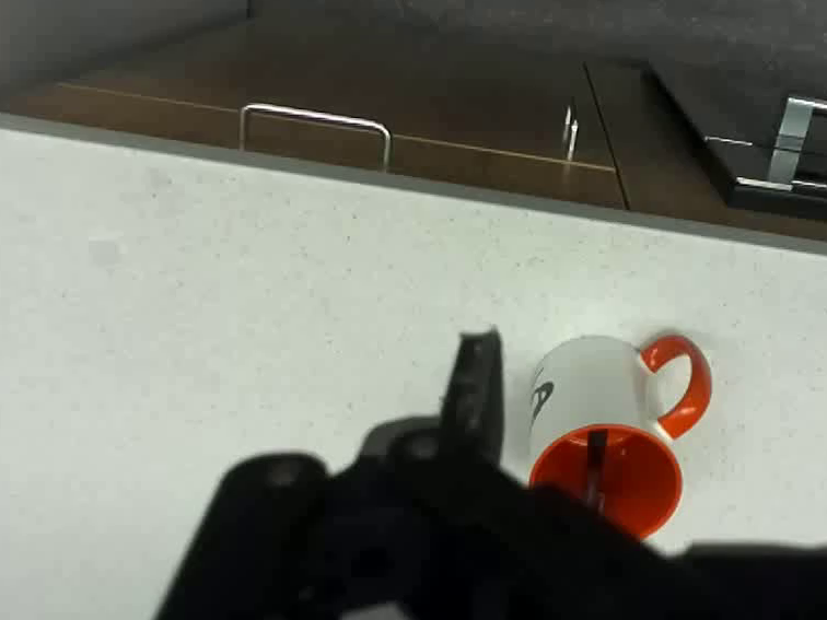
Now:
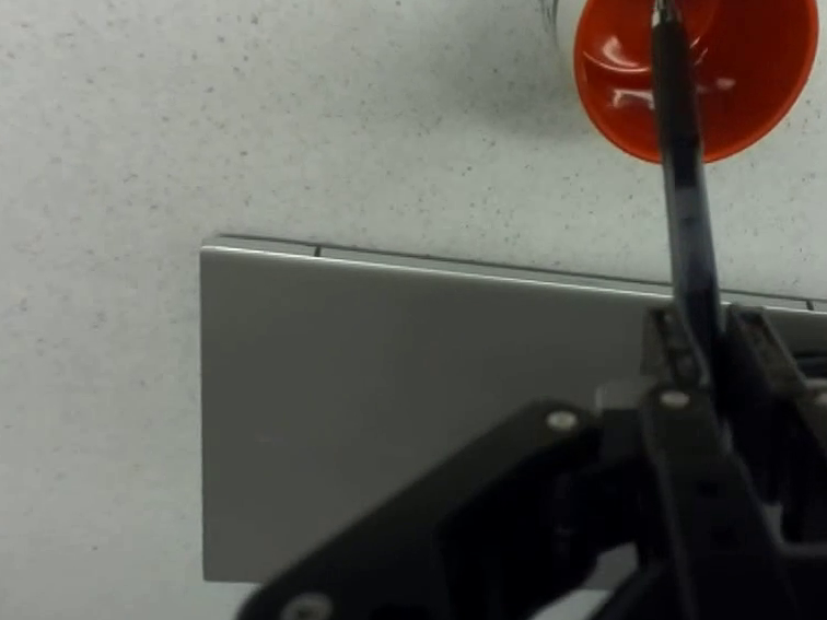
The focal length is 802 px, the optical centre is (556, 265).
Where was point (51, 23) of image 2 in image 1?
[227, 405]
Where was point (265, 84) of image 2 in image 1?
[353, 441]
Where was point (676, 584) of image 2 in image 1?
on the gripper
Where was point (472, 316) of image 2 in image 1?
hidden
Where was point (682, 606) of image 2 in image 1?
on the gripper
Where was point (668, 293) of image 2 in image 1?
hidden
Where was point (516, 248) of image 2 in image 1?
hidden
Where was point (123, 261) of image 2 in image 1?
hidden
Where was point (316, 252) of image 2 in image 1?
hidden
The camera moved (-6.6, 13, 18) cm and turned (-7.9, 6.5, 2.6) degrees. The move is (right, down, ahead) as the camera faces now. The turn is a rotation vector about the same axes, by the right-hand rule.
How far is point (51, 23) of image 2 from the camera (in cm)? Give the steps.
Match in image 1: (227, 405)
Lens distortion: small
Without the rotation = (227, 405) rotated by (7.9, -6.5, -2.6) degrees = (126, 315)
Disparity in y = 315 - 23 = 292 px
Pixels from centre = 315 - 265 = 50 px
Depth = (focal length · move down - pixels from centre · move ahead) / disparity = (802 · 13 - 50 · 18) / 292 = (10426 - 900) / 292 = 9526 / 292 = 32.6 cm
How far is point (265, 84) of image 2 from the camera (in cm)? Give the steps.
Match in image 1: (353, 441)
Lens distortion: small
Without the rotation = (353, 441) rotated by (7.9, -6.5, -2.6) degrees = (264, 343)
Disparity in y = 343 - 84 = 259 px
Pixels from centre = 343 - 265 = 78 px
Depth = (focal length · move down - pixels from centre · move ahead) / disparity = (802 · 13 - 78 · 18) / 259 = (10426 - 1404) / 259 = 9022 / 259 = 34.8 cm
